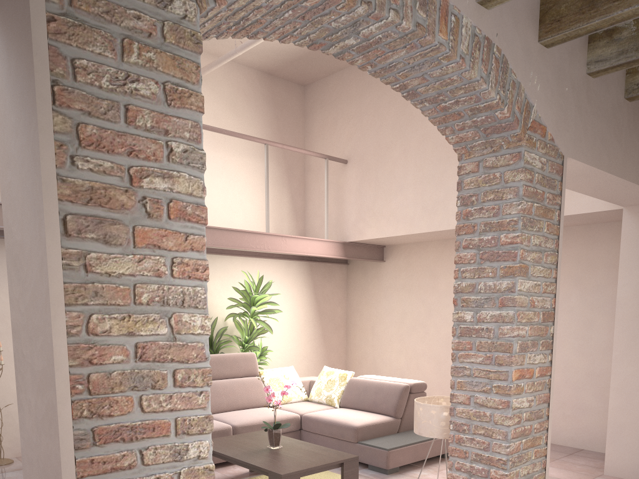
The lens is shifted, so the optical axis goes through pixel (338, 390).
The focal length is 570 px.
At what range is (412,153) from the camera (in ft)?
20.2

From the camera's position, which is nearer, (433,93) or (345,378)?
(433,93)

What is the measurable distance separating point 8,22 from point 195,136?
51 cm

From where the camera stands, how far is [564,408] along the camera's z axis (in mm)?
5882

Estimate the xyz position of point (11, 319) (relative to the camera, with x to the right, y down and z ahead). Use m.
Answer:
(-0.97, -0.21, 1.67)

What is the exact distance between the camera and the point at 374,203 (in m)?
6.63

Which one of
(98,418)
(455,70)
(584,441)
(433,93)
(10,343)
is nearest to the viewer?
(98,418)

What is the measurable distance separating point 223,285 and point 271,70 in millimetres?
2683

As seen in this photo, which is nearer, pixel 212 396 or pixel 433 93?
pixel 433 93

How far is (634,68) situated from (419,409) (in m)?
2.44

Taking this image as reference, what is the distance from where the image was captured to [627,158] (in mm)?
3611

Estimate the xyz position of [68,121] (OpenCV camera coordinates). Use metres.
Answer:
(-0.66, -0.66, 1.38)

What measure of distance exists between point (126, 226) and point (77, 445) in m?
0.60

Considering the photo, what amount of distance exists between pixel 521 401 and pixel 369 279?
4992 mm

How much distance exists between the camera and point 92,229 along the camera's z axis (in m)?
1.45

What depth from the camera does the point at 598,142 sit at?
3.31 metres

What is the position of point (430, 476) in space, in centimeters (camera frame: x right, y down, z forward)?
(79, 73, 483)

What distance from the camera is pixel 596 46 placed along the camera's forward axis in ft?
10.1

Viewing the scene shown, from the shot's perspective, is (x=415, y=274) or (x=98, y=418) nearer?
(x=98, y=418)

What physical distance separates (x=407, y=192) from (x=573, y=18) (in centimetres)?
368

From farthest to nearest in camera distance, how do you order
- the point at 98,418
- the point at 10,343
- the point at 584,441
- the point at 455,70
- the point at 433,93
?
the point at 584,441 → the point at 10,343 → the point at 433,93 → the point at 455,70 → the point at 98,418

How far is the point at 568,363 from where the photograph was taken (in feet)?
19.0

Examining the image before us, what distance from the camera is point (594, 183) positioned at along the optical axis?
3.72 m
